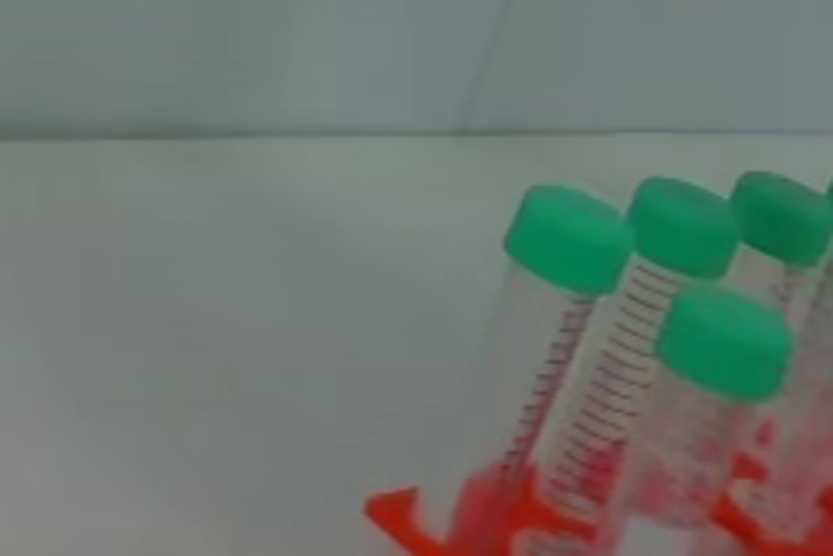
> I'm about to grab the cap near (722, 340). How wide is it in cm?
2.0 centimetres
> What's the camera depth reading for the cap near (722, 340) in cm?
33.9 centimetres
